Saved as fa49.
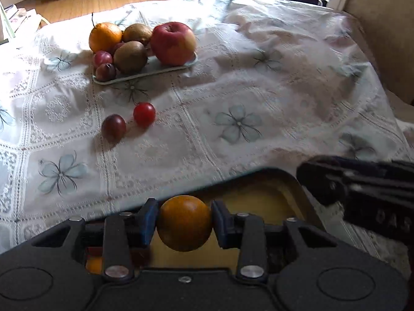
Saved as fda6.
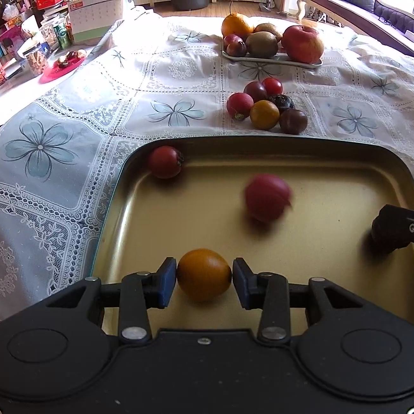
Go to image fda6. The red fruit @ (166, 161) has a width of 0.035 m.
